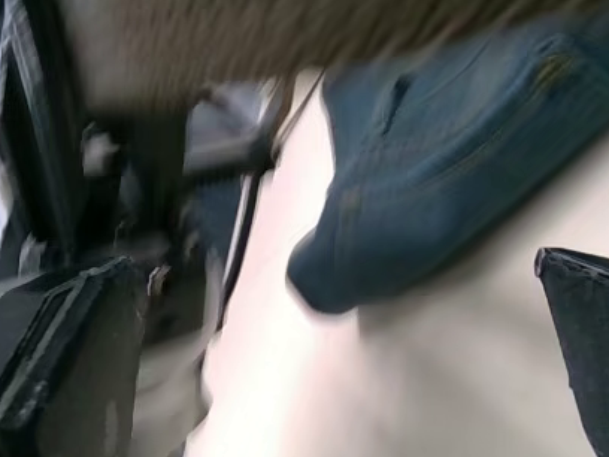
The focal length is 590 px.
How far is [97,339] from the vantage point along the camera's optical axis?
71mm

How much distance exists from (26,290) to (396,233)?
0.852 ft

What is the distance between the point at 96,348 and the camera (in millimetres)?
71

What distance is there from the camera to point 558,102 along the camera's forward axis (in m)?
0.24

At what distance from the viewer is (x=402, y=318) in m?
0.35

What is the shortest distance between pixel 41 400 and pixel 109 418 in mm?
20

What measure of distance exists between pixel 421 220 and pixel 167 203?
18.7cm

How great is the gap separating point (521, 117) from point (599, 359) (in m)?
0.19

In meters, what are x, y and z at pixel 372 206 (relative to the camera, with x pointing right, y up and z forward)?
(0.037, 0.012, 0.333)

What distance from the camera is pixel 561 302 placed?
0.315 ft

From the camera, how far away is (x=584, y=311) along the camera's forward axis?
3.45 inches

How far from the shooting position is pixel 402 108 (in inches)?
16.27

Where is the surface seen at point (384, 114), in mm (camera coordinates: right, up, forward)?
(57, 83, 433)

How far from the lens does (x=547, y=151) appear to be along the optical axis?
250 mm

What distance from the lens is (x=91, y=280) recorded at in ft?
0.25

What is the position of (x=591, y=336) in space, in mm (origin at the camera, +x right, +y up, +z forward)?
(42, -16, 85)
